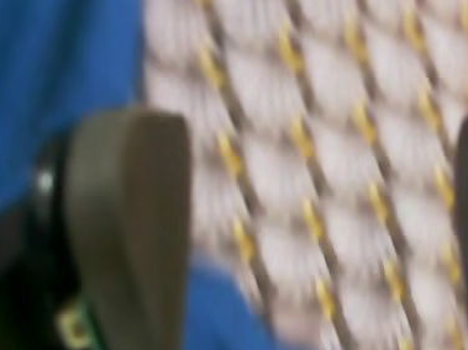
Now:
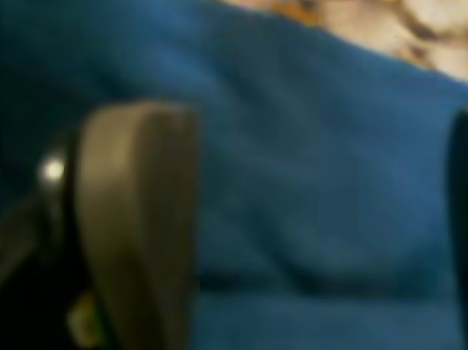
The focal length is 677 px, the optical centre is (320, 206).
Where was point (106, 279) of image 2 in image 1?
on the gripper
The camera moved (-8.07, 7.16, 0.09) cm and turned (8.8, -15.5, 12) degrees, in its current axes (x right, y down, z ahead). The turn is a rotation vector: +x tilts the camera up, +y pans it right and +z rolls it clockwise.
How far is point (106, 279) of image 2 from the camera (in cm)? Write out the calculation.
In image 1: it moves with the camera, so can't triangulate
Depth ≈ 8.3 cm
